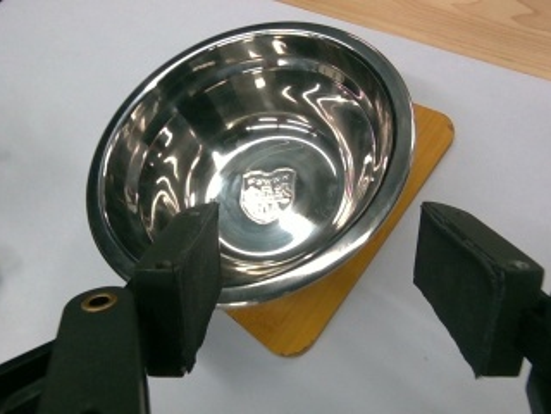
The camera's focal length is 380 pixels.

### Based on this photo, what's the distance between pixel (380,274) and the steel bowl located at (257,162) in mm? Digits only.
85

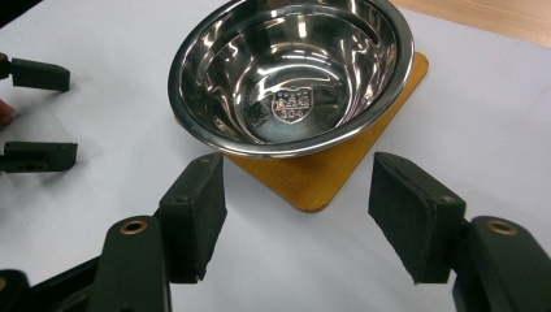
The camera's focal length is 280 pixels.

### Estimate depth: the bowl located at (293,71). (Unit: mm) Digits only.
207

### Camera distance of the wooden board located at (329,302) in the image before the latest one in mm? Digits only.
158

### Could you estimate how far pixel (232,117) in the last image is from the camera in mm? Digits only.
190

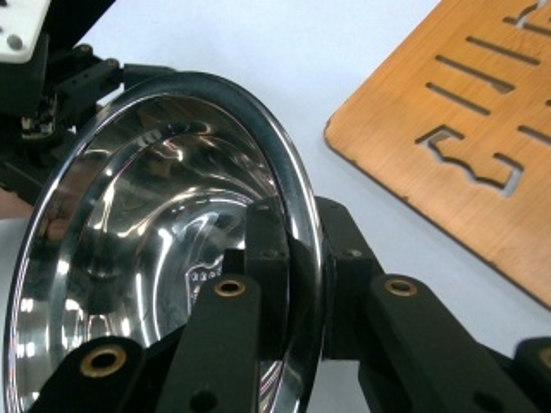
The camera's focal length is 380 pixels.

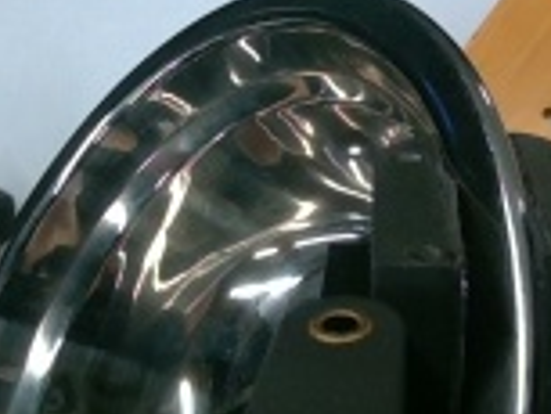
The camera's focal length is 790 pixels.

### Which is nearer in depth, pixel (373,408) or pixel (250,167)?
pixel (373,408)

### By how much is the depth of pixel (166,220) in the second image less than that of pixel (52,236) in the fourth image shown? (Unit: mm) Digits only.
125

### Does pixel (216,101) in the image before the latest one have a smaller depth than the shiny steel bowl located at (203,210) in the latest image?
Yes

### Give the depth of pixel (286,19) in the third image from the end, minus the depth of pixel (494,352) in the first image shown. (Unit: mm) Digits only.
128

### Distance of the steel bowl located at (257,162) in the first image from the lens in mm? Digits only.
199

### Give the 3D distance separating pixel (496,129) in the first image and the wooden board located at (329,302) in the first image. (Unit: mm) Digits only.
117

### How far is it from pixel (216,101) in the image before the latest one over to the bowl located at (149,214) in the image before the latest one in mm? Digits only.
86

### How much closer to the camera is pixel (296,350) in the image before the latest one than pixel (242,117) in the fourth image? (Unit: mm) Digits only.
98

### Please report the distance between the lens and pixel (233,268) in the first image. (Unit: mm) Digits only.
173

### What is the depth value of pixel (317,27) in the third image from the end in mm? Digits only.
195

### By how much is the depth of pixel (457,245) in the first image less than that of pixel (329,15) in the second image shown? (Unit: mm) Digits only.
109

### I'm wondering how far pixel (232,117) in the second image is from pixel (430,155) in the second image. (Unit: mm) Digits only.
126

